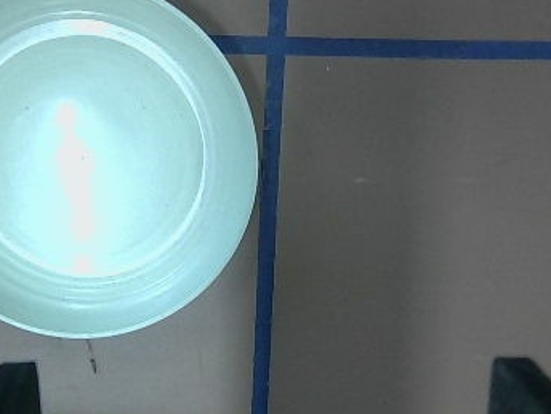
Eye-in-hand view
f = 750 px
### How far forward of the tool tip is the pale mint-green plate near (74, 143), along the tool axis, in cm?
26.6cm

### Should the hand be moved left or right to match up with the pale mint-green plate near (74, 143)?
Left

### How big a vertical shift, in the tool frame, aims the gripper at the pale mint-green plate near (74, 143), in cm?
1.3cm up

